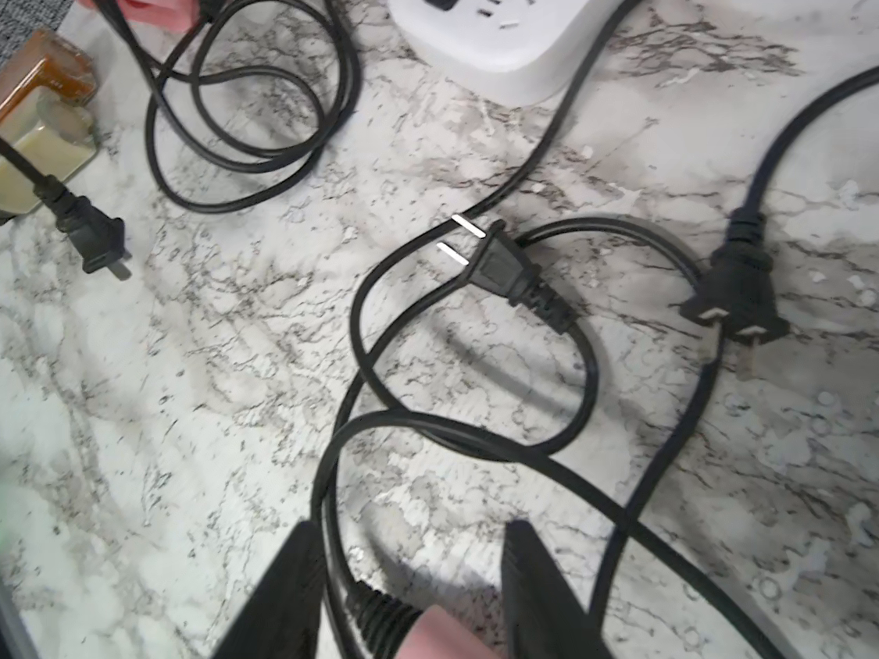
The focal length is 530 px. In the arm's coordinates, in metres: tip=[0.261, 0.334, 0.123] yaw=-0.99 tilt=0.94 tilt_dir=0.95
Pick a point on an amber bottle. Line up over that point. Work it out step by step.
Amber bottle: pixel (40, 119)
Where the gripper would land: (555, 524)
Offset right in the picture ≈ -0.315 m
Offset up in the picture ≈ 0.227 m
Picture right, in the arm's axes = (cos(yaw), sin(yaw)) = (cos(-0.99), sin(-0.99)) = (0.549, -0.836)
Picture up, in the arm's axes = (-sin(yaw), cos(yaw)) = (0.836, 0.549)
Move = offset right · picture right + offset up · picture up = -0.315 · (0.549, -0.836) + 0.227 · (0.836, 0.549) = (0.017, 0.388) m
New position = tip + move = (0.261, 0.334) + (0.017, 0.388) = (0.278, 0.722) m
Length of the move = √(0.017² + 0.388²) = 0.388 m
Lined up to begin with (within 0.02 m)? 0.388 ≥ 0.02, so no
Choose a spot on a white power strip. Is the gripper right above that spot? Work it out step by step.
White power strip: pixel (567, 5)
Where the gripper would land: (555, 524)
Offset right in the picture ≈ 0.031 m
Offset up in the picture ≈ 0.178 m
Picture right, in the arm's axes = (cos(yaw), sin(yaw)) = (cos(-0.99), sin(-0.99)) = (0.549, -0.836)
Picture up, in the arm's axes = (-sin(yaw), cos(yaw)) = (0.836, 0.549)
Move = offset right · picture right + offset up · picture up = 0.031 · (0.549, -0.836) + 0.178 · (0.836, 0.549) = (0.166, 0.072) m
New position = tip + move = (0.261, 0.334) + (0.166, 0.072) = (0.427, 0.406) m
Length of the move = √(0.166² + 0.072²) = 0.181 m
Lined up (within 0.02 m)? 0.181 ≥ 0.02, so no
